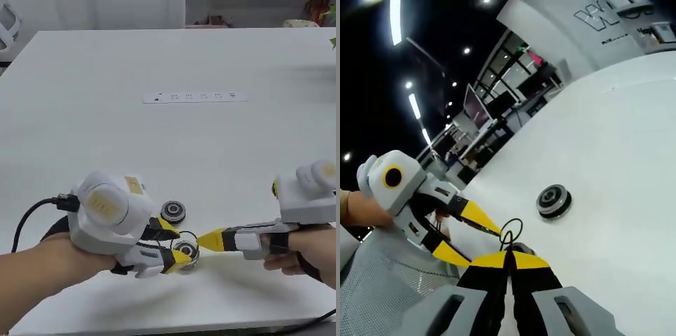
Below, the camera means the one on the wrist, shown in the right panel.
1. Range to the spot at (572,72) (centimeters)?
154.8cm from the camera.
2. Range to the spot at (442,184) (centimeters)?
16.9cm from the camera.
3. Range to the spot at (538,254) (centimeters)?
13.9cm from the camera.
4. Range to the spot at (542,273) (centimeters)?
6.5cm from the camera.
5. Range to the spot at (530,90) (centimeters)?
243.1cm from the camera.
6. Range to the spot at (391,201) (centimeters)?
12.7cm from the camera.
